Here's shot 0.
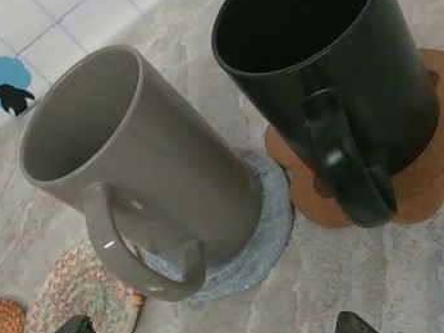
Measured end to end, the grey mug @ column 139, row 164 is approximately 13 cm.
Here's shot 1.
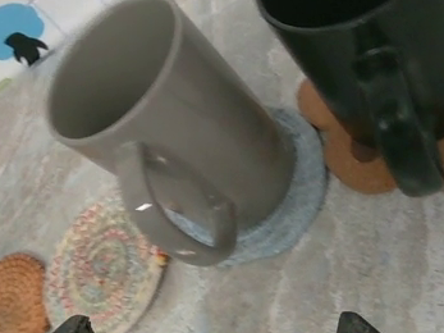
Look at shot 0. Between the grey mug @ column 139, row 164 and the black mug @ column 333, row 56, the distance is 9 cm.
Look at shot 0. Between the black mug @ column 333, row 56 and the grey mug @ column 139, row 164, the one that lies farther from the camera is the grey mug.
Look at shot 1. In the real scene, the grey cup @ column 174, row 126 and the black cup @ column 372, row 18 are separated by 9 cm, point to point.
